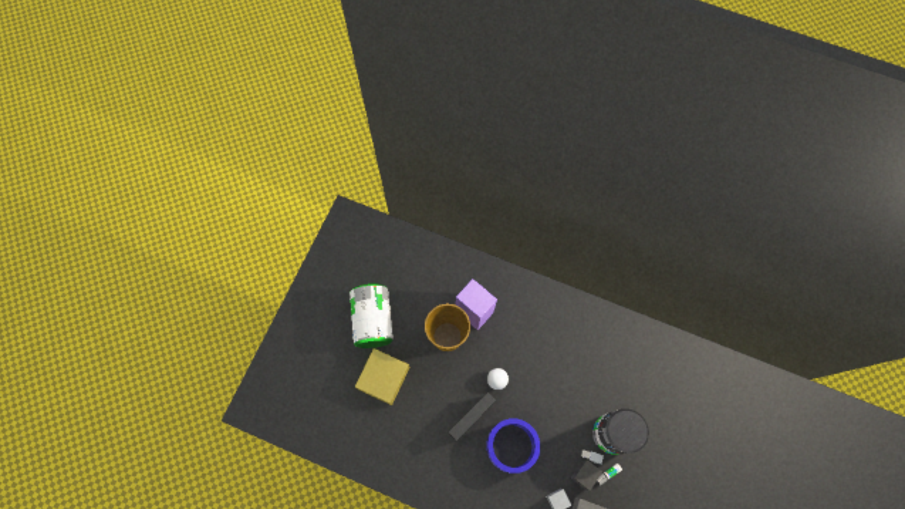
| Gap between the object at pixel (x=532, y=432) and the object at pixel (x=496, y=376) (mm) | 57 mm |
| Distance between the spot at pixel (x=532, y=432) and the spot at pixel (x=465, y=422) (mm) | 121 mm |
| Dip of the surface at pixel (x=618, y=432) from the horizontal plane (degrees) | 1 deg |
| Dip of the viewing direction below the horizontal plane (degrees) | 71 deg |
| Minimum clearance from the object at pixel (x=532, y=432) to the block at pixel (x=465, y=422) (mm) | 31 mm |
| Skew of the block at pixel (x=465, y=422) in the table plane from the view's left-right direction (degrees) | 45 deg |
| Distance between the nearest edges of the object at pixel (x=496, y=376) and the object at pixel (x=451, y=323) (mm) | 75 mm |
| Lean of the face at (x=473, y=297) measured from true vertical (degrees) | 89 deg |
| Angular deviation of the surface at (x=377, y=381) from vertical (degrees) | 90 deg |
